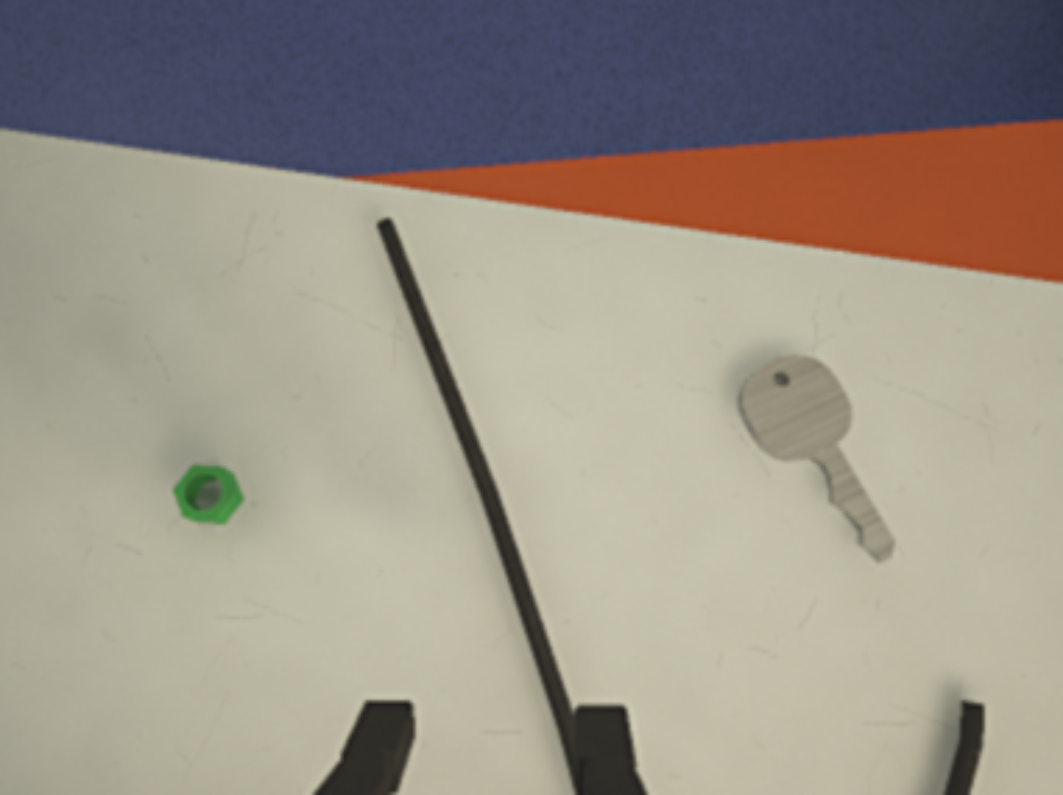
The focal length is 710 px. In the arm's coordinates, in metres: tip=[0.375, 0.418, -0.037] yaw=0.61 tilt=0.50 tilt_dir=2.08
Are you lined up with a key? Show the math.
Key: at (813, 436)
Going straight down, the gripper lands at: (499, 704)
Gap right in the image ~ 0.077 m
Gap up in the image ~ 0.065 m
Image right, in the arm's axes = (cos(yaw), sin(yaw)) = (cos(0.61), sin(0.61)) = (0.820, 0.573)
Image up, in the arm's axes = (-sin(yaw), cos(yaw)) = (-0.573, 0.820)
Move = gap right * image right + gap up * image up = 0.077 * (0.820, 0.573) + 0.065 * (-0.573, 0.820) = (0.026, 0.097) m
Goal = tip + move = (0.375, 0.418) + (0.026, 0.097) = (0.401, 0.515) m
Distance to move = sqrt(0.026**2 + 0.097**2) = 0.100 m
Lined up (within 0.02 m)? 0.100 >= 0.02, so no
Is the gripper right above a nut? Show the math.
Nut: at (193, 486)
Going straight down, the gripper lands at: (499, 704)
Gap right in the image ~ -0.074 m
Gap up in the image ~ 0.049 m
Image right, in the arm's axes = (cos(yaw), sin(yaw)) = (cos(0.61), sin(0.61)) = (0.820, 0.573)
Image up, in the arm's axes = (-sin(yaw), cos(yaw)) = (-0.573, 0.820)
Move = gap right * image right + gap up * image up = -0.074 * (0.820, 0.573) + 0.049 * (-0.573, 0.820) = (-0.089, -0.002) m
Goal = tip + move = (0.375, 0.418) + (-0.089, -0.002) = (0.286, 0.416) m
Distance to move = sqrt((-0.089)**2 + (-0.002)**2) = 0.089 m
Lined up (within 0.02 m)? 0.089 >= 0.02, so no
